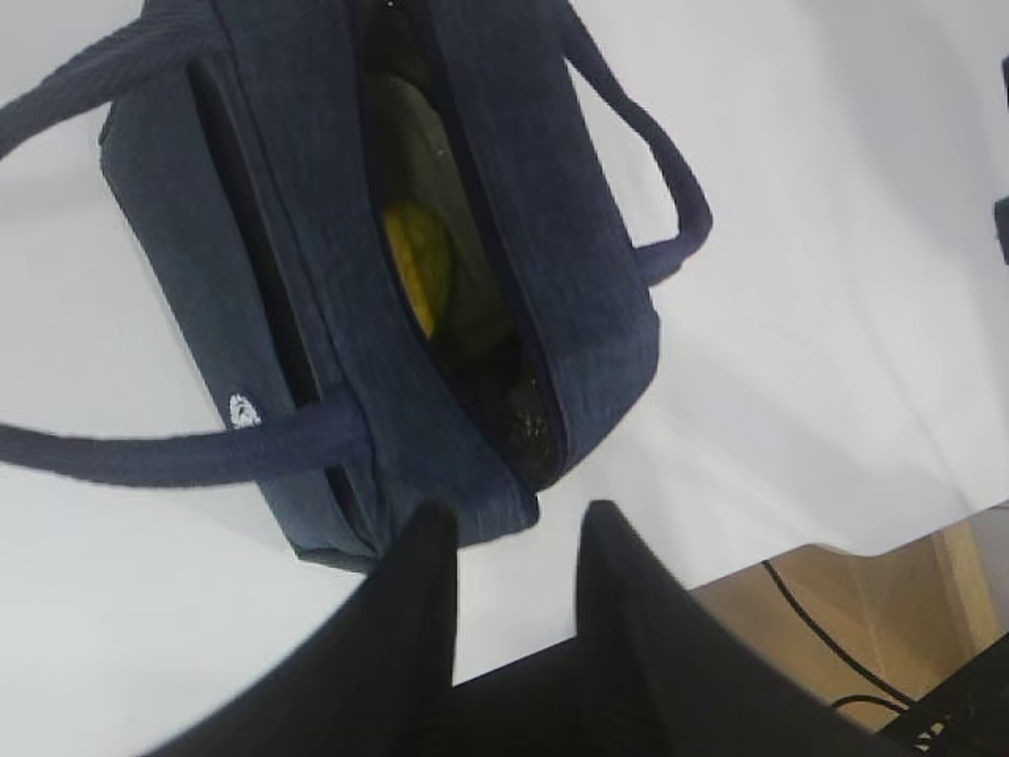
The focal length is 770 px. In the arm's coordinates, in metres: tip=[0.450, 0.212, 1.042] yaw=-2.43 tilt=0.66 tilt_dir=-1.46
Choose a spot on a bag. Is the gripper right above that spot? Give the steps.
Bag: pixel (316, 235)
Where the gripper would land: (306, 518)
Gap right in the picture: about -0.018 m
Gap up in the picture: about 0.080 m
Picture right, in the arm's axes = (cos(yaw), sin(yaw)) = (cos(-2.43), sin(-2.43)) = (-0.757, -0.653)
Picture up, in the arm's axes = (-sin(yaw), cos(yaw)) = (0.653, -0.757)
Move = gap right * picture right + gap up * picture up = -0.018 * (-0.757, -0.653) + 0.080 * (0.653, -0.757) = (0.066, -0.049) m
Target = tip + move = (0.450, 0.212) + (0.066, -0.049) = (0.516, 0.163) m
Distance to move = sqrt(0.066^2 + (-0.049)^2) = 0.082 m
Lined up (within 0.02 m)? 0.082 >= 0.02, so no
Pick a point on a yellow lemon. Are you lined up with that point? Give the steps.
Yellow lemon: pixel (413, 265)
Where the gripper would land: (306, 518)
Gap right in the picture: about 0.032 m
Gap up in the picture: about 0.097 m
Picture right, in the arm's axes = (cos(yaw), sin(yaw)) = (cos(-2.43), sin(-2.43)) = (-0.757, -0.653)
Picture up, in the arm's axes = (-sin(yaw), cos(yaw)) = (0.653, -0.757)
Move = gap right * picture right + gap up * picture up = 0.032 * (-0.757, -0.653) + 0.097 * (0.653, -0.757) = (0.039, -0.094) m
Target = tip + move = (0.450, 0.212) + (0.039, -0.094) = (0.489, 0.118) m
Distance to move = sqrt(0.039^2 + (-0.094)^2) = 0.102 m
Lined up (within 0.02 m)? 0.102 >= 0.02, so no
